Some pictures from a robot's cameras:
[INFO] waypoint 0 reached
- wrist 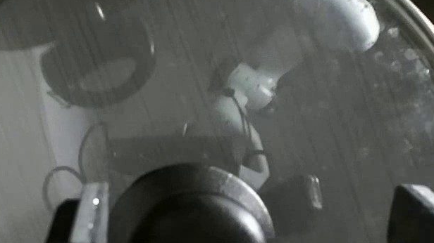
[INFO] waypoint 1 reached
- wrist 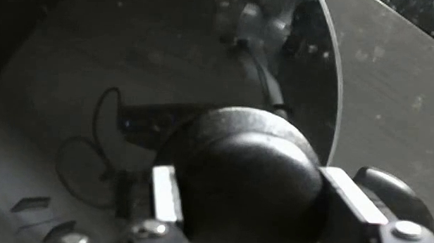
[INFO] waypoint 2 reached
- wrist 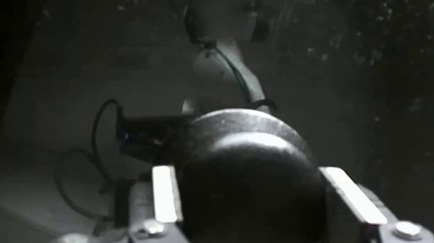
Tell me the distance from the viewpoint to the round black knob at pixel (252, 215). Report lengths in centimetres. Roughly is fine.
About 16 centimeters.

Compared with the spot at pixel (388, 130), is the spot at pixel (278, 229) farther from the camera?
No.

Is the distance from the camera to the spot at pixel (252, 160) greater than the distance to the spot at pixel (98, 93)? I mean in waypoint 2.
No.

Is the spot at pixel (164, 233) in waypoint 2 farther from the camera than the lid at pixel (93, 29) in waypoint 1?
No.

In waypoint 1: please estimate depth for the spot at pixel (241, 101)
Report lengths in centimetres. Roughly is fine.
About 22 centimeters.

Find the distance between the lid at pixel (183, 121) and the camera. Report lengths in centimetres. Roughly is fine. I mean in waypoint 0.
About 21 centimeters.

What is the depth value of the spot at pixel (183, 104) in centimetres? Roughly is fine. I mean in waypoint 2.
About 21 centimeters.

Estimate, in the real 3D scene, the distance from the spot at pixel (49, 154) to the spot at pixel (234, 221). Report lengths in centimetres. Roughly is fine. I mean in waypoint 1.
About 9 centimeters.

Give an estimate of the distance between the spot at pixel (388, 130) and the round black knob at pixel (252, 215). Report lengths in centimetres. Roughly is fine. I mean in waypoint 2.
About 9 centimeters.

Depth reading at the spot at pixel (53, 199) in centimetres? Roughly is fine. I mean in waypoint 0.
About 21 centimeters.

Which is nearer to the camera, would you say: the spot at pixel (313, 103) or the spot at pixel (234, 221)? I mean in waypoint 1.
The spot at pixel (234, 221).

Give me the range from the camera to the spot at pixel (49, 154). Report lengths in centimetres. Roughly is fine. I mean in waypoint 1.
About 21 centimeters.

